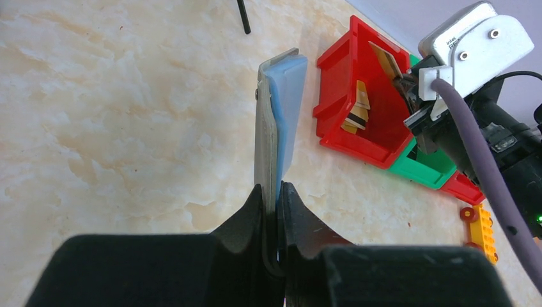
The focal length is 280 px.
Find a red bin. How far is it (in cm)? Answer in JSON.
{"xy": [347, 63], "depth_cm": 36.1}
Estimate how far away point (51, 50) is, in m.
0.248
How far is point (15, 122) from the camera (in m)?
0.221
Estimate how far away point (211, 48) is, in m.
0.337
